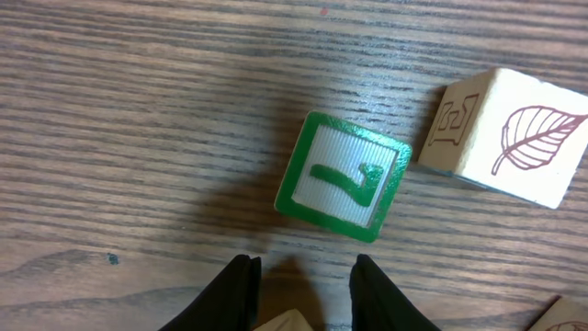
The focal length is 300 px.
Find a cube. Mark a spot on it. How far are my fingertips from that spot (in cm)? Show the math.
Where the fingertips would meet: pixel (292, 272), depth ≈ 9.5 cm
Cube: pixel (507, 139), depth ≈ 7.9 cm
Ahead = object depth - fingertip depth = 7.9 - 9.5 = -1.6 cm
Right of the fingertips ≈ 5.7 cm
Down from the fingertips ≈ -4.1 cm
Straight-line distance = √(ahead² + right² + down²) = √((-1.6)² + 5.7² + (-4.1)²) = 7.2 cm
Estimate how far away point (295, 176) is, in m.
0.081
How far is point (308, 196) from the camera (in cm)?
8.1
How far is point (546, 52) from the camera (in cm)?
10.5
